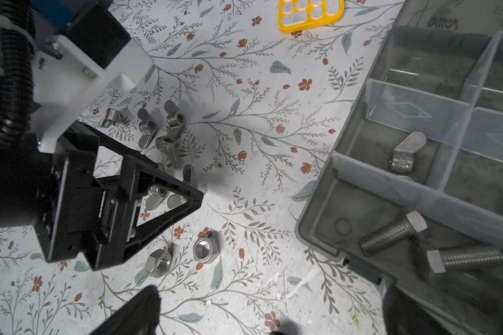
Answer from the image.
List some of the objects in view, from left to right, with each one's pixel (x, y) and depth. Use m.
1. silver hex nut: [205, 249]; 0.240 m
2. silver hex bolt: [413, 224]; 0.168 m
3. silver hex bolt: [431, 263]; 0.157 m

